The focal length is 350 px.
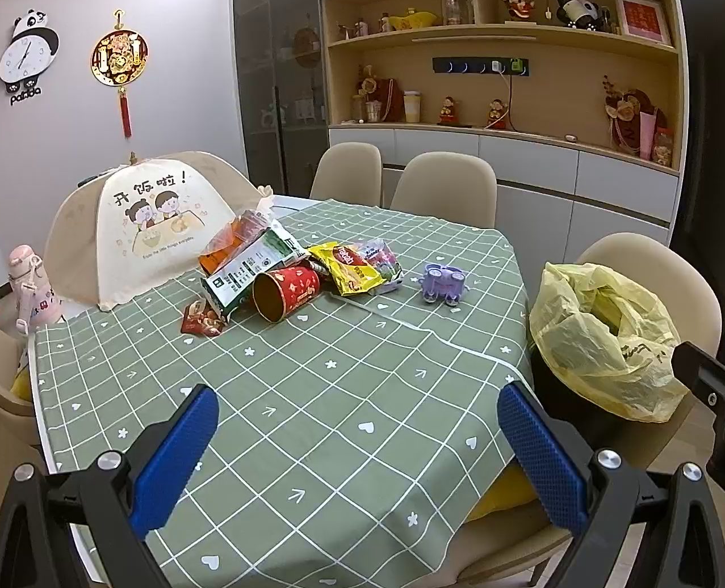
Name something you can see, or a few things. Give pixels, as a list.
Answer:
- mesh food cover (155, 227)
- panda wall clock (28, 58)

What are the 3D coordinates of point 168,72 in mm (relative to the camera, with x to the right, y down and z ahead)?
(-1202, -1389, 1603)

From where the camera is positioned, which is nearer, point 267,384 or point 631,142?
point 267,384

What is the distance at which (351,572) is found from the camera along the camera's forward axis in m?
0.230

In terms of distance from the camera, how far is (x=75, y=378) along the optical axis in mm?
371

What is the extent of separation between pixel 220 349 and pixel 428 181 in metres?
0.998

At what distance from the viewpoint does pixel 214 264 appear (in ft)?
1.675

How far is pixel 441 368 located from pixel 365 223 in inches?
20.76

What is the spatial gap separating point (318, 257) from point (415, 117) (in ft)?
4.693

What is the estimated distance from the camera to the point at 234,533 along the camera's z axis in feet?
0.741

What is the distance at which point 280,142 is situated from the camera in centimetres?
198.2

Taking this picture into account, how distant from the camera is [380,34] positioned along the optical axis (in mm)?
1309

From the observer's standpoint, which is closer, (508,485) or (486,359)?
(486,359)

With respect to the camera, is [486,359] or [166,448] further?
[486,359]

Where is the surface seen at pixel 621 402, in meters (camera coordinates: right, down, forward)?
(0.273, 0.115, 0.280)

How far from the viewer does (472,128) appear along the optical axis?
4.261ft

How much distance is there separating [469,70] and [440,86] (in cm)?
18.6

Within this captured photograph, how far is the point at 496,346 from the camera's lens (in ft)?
1.404
